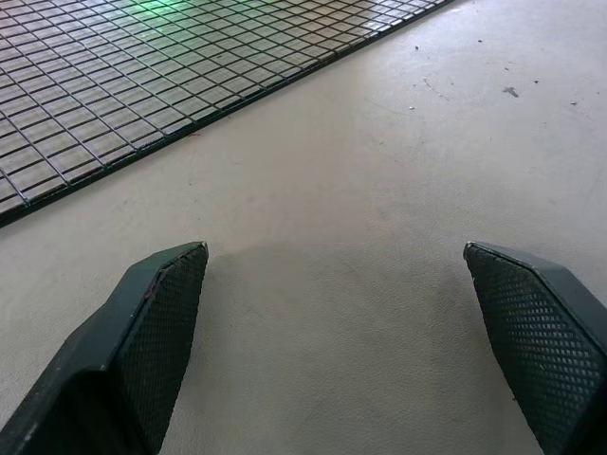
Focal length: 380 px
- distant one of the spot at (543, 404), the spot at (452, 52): spot at (452, 52)
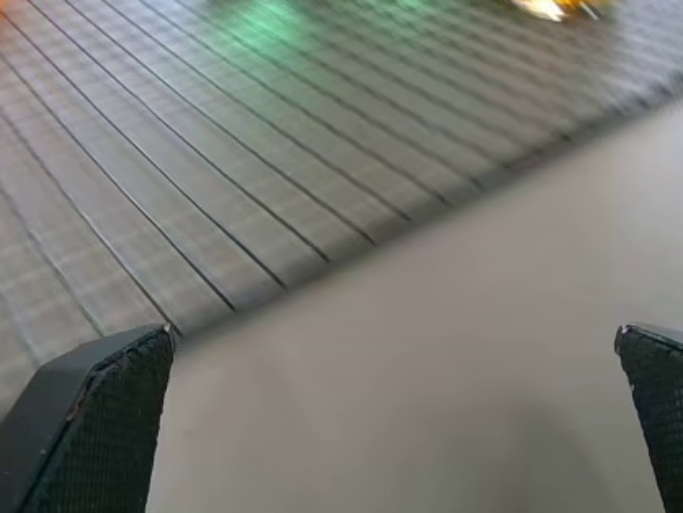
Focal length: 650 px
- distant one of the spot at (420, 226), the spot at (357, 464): spot at (420, 226)
